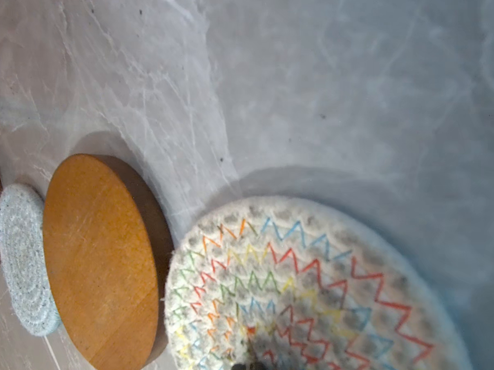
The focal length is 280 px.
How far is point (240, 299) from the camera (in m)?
0.095
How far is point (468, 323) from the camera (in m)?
0.066
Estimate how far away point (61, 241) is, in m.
0.157
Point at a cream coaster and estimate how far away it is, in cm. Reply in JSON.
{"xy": [336, 288], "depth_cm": 7.6}
